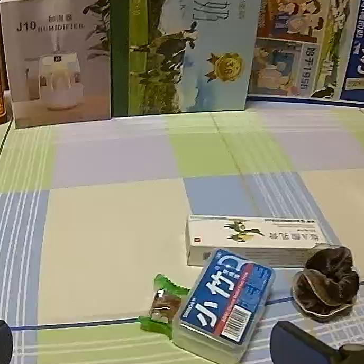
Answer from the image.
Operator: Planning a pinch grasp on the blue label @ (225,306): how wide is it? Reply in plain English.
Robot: Maybe 4.9 centimetres.
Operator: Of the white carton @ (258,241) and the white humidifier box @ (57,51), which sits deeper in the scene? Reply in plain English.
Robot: The white humidifier box, I'd say.
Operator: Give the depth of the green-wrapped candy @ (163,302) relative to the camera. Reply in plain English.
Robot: Around 29.8 centimetres.
